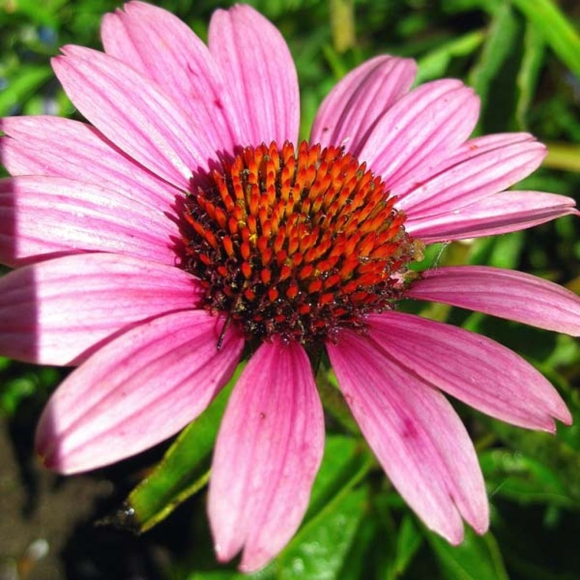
what is distance of the green leaf seen at (181, 465) to the camera
(A) 25.8cm
(B) 42.7cm
(C) 15.6cm
Answer: C
Taking the curled petal seen at (266, 455) as the reference, how far behind it is the spiky orange center cone seen at (297, 242) in depth?
(A) 7.7cm
(B) 4.7cm
(C) 2.8cm
Answer: C
Looking at this photo, is the spot at pixel (232, 149) farther from the camera than the spot at pixel (14, 236)?
(A) No
(B) Yes
Answer: B
How far does the spot at pixel (177, 409) lie from the point of view of this shot?
(A) 4.3cm
(B) 14.2cm
(C) 7.8cm
(D) 2.4cm
Answer: B
Please report the distance between the lens and the spot at pixel (337, 183).
(A) 36.7cm
(B) 8.4cm
(C) 17.6cm
(D) 76.9cm
Answer: C
